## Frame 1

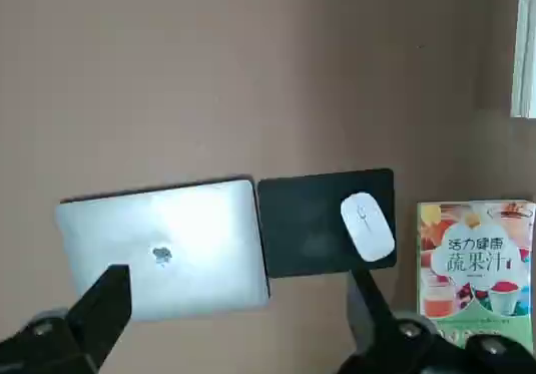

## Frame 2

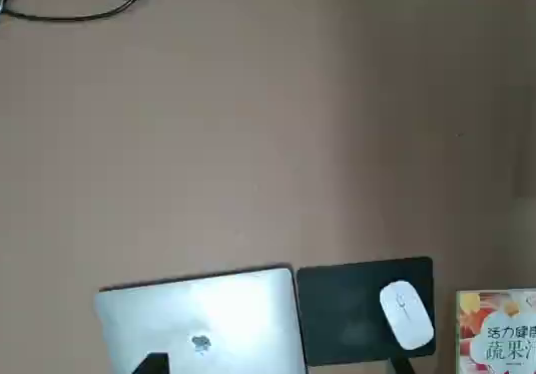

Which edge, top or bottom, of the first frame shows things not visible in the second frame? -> Bottom.
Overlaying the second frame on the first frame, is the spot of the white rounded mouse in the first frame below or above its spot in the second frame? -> Above.
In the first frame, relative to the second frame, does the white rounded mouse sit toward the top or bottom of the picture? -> Top.
